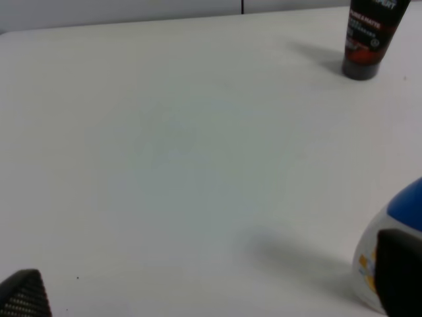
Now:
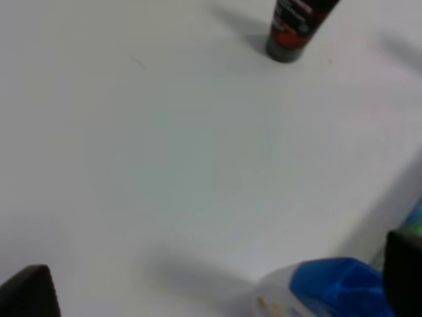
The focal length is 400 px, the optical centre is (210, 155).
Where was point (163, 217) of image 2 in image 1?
[258, 206]
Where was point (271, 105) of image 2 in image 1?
[352, 114]
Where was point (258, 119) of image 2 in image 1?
[340, 125]
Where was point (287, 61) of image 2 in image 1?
[363, 79]
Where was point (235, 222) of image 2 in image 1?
[326, 210]
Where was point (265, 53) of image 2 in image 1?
[342, 74]
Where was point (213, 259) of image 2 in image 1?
[308, 241]
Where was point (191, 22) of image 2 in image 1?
[272, 57]
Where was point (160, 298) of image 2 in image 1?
[261, 273]
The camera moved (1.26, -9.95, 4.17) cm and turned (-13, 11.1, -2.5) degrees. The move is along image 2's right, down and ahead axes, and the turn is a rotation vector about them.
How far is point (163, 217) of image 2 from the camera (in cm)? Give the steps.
In image 1: (258, 206)
Lens distortion: small
Corrected for the turn = (258, 206) rotated by (13, -11.1, 2.5) degrees = (180, 115)
Disparity in y = 115 - 217 = -102 px
Pixels from centre = 115 - 155 = -40 px
Depth = (focal length * move down - pixels from centre * move ahead) / disparity = (400 * (-9.95) - (-40) * 4.17) / (-102) = (-3980 - (-166.8)) / (-102) = -3813.2 / (-102) = 37.4 cm
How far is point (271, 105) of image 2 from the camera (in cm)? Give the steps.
In image 1: (352, 114)
Lens distortion: small
Corrected for the turn = (352, 114) rotated by (13, -11.1, 2.5) degrees = (277, 27)
Disparity in y = 27 - 105 = -78 px
Pixels from centre = 27 - 155 = -128 px
Depth = (focal length * move down - pixels from centre * move ahead) / disparity = (400 * (-9.95) - (-128) * 4.17) / (-78) = (-3980 - (-533.76)) / (-78) = -3446.24 / (-78) = 44.2 cm
